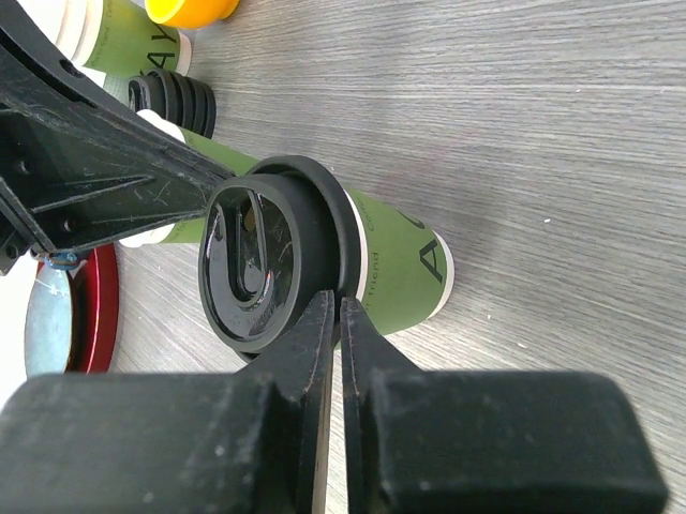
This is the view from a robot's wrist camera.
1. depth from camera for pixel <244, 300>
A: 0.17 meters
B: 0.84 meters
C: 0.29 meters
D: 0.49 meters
A
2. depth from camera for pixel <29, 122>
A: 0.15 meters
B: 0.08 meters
A
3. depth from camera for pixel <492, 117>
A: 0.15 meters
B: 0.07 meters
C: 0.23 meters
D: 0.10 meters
C
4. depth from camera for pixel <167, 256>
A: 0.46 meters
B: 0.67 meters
A
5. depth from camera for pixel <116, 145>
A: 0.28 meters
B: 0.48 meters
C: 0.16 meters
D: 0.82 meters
C
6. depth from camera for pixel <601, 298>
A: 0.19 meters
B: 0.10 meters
A
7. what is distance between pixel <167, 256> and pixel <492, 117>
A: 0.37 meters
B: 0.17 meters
A
